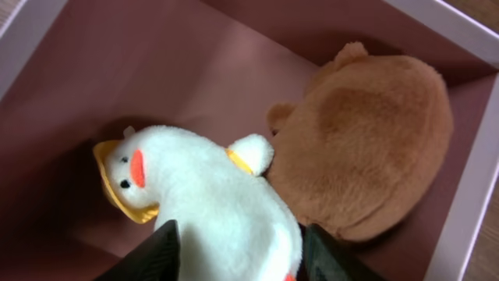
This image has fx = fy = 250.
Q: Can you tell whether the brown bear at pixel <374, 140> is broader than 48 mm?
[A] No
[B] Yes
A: [B]
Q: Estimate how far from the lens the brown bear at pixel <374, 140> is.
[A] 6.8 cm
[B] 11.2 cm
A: [B]
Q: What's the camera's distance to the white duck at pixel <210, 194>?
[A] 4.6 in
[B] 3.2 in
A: [A]
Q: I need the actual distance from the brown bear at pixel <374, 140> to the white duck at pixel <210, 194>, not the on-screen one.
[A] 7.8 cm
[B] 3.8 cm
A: [A]
